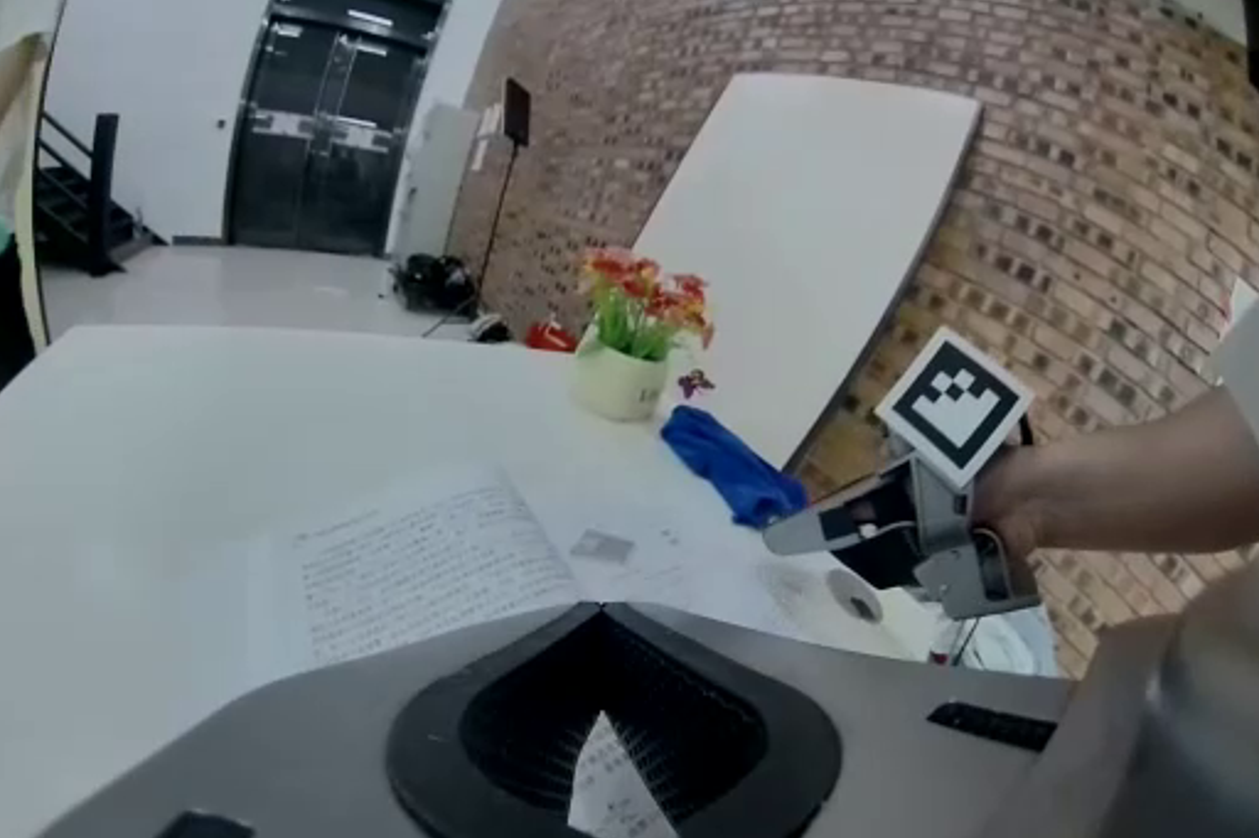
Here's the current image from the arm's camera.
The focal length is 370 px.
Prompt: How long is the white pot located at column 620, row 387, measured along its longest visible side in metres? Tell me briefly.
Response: I'd put the white pot located at column 620, row 387 at 0.110 meters.

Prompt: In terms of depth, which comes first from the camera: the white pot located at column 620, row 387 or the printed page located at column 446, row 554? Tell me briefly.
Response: The printed page is closer.

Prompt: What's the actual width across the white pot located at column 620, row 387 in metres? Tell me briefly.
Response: The white pot located at column 620, row 387: about 0.071 meters.

